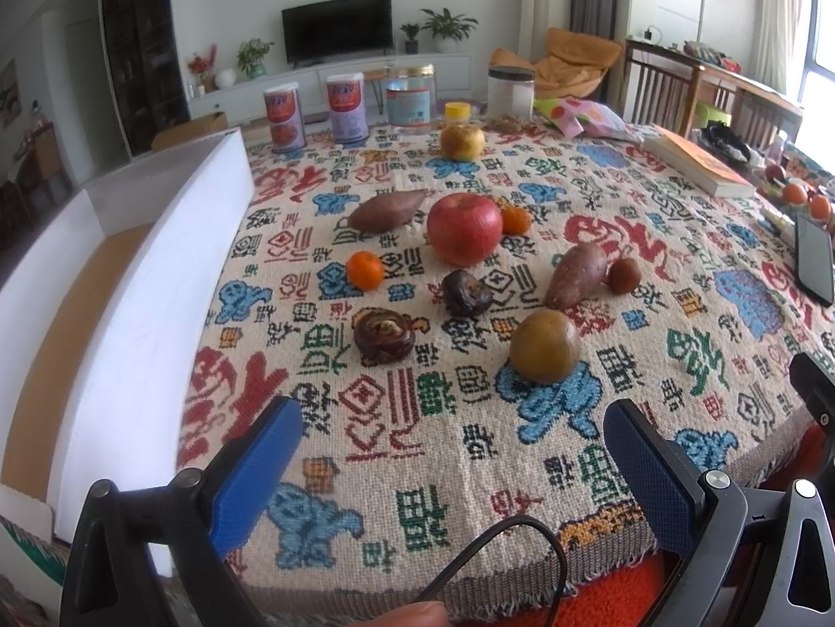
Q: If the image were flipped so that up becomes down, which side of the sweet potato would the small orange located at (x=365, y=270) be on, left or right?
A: left
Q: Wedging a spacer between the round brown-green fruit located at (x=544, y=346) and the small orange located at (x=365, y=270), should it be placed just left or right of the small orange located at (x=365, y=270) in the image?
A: right
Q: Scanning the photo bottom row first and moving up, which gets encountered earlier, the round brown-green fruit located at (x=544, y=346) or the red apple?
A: the round brown-green fruit
